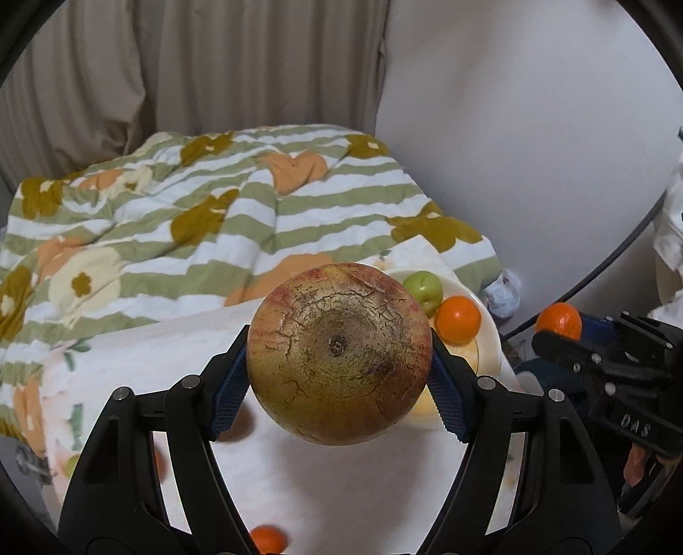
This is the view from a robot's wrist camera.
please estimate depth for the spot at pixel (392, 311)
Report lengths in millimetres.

82 millimetres.

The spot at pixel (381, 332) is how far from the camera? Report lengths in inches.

3.0 inches.

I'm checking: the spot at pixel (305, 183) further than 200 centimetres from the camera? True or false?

False.

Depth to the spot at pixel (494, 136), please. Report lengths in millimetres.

648 millimetres.

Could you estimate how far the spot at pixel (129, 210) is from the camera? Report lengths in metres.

0.591 metres.

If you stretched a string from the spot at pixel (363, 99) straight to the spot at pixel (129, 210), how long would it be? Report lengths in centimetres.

115.2 centimetres.

